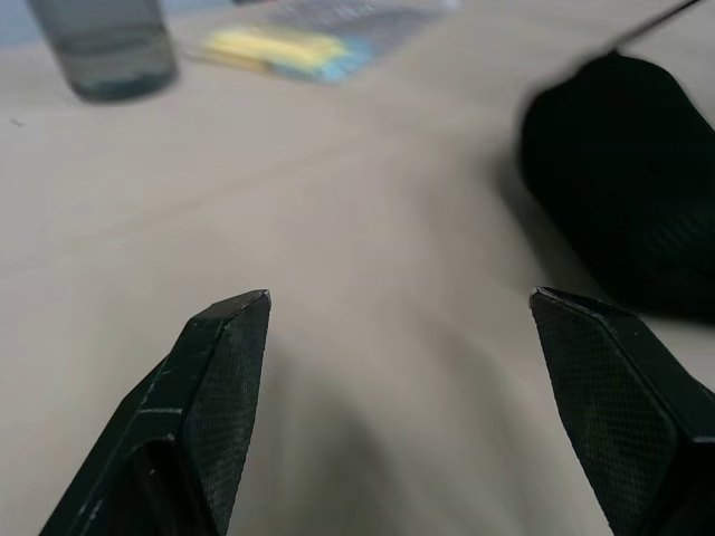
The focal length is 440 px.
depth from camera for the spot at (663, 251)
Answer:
Roughly 13.1 centimeters.
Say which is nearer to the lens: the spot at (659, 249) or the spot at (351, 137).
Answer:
The spot at (659, 249).
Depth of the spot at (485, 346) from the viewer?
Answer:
Roughly 13.4 centimeters.
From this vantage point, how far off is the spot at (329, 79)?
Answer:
Roughly 29.2 centimeters.
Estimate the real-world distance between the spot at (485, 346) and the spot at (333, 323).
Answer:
Roughly 4.8 centimeters.
